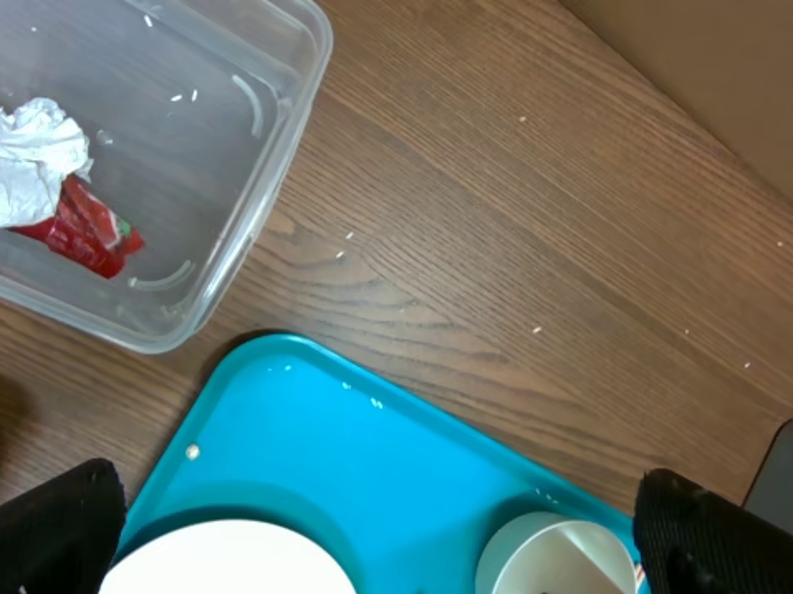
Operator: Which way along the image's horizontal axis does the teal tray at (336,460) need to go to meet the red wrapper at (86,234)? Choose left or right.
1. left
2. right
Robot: 1
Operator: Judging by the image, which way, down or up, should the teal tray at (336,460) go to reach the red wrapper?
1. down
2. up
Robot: 2
